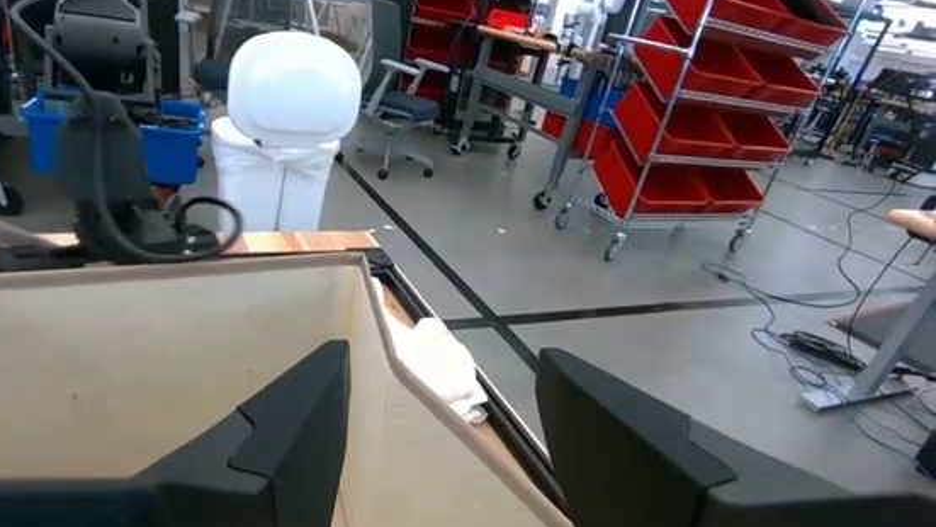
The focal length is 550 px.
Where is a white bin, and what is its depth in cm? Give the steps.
Location: (289, 118)
Edges: (226, 115), (338, 149)
Span in the image = √((338 - 226)² + (149 - 115)²) = 117 px
True span ≈ 40.7 cm
Distance = focal length · true span / span in the image = 550 · 40.7 / 117 = 191.3 cm
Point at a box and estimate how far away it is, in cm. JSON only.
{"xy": [104, 373], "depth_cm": 35.7}
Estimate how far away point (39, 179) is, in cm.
258.7
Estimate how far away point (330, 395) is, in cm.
8.4
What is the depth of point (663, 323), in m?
2.549
